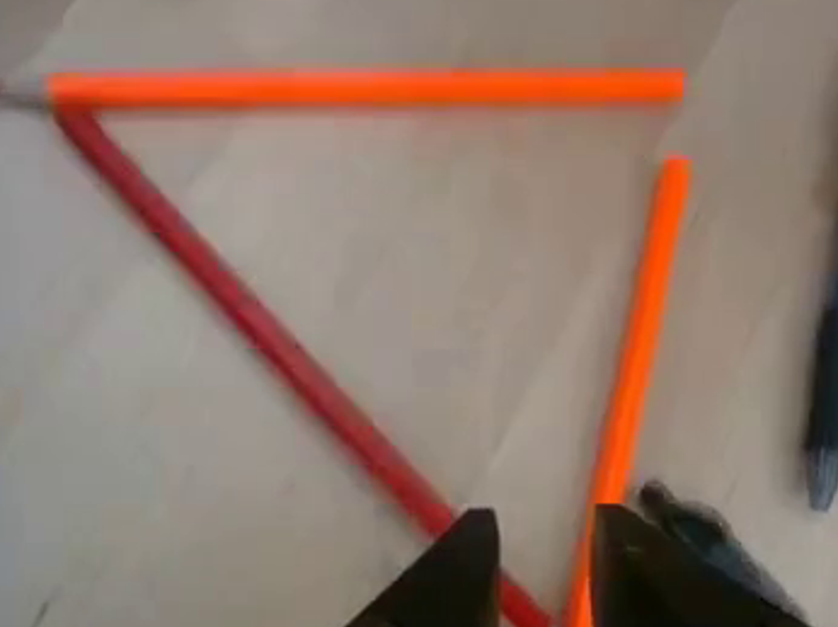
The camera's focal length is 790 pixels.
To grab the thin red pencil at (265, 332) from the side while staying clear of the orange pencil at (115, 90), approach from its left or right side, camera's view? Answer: Right
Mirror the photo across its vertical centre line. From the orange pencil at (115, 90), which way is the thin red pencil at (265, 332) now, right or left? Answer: Left
